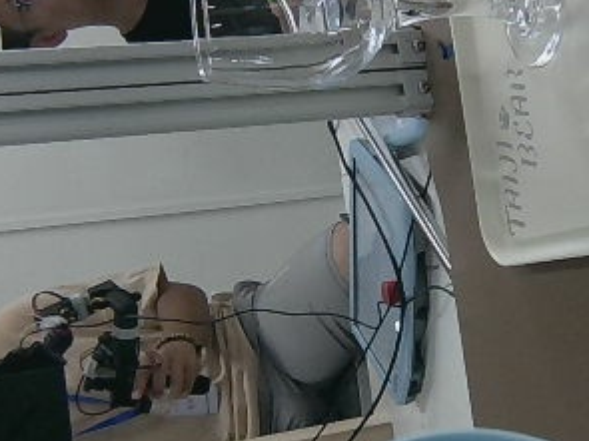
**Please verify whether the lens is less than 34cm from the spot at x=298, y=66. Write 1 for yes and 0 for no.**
0

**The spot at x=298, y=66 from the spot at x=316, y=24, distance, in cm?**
2.5cm

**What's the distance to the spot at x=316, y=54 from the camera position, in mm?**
494mm

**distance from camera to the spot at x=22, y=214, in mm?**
2557mm

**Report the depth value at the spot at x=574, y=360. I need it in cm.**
53.9cm

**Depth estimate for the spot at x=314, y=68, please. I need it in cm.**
49.9cm

